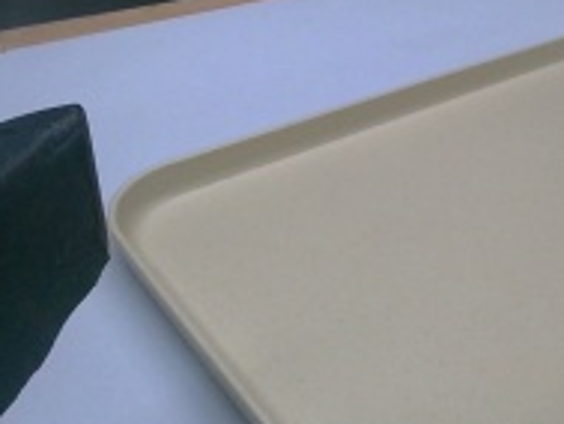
**Question:** dist the large cream tray seen at <523, 249> to the spot at pixel <49, 46>? Round it.
**Answer:** 12 inches

**Question:** How far is the spot at pixel <255, 303> away from the spot at pixel <362, 386>? Round it.
**Answer:** 2 inches

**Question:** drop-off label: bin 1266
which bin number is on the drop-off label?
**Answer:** 1266

**Question:** distance camera the spot at pixel <61, 25>
Round it.
**Answer:** 19 inches

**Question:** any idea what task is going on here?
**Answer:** Unclear, maybe reaching toward a tray

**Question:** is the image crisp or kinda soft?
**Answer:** Soft and slightly blurry

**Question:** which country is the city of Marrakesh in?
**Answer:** Marrakesh is in Morocco.

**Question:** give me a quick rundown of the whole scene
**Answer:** A cream tray with a raised rim and rounded corner sits on a pale bluish-white surface. A dark, angular object, likely part of the gripper, comes in from the left edge. There's a strip of tan and something dark at the top left.

